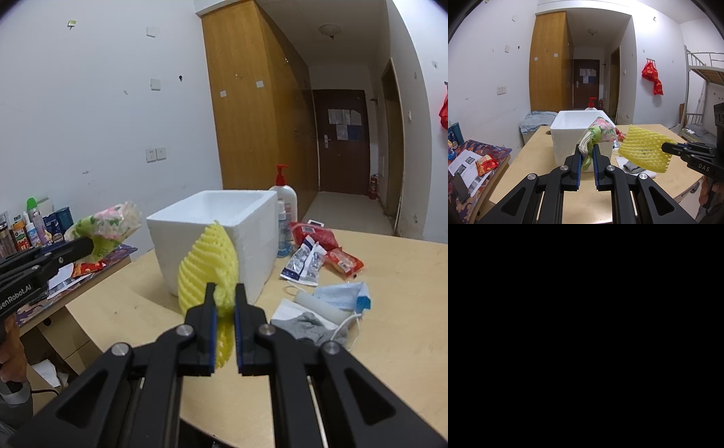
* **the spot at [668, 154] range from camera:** 6 inches.
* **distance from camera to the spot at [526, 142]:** 54 inches.
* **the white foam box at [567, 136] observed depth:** 11 inches.
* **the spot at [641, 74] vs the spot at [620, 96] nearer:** The spot at [641, 74].
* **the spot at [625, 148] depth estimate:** 8 inches.
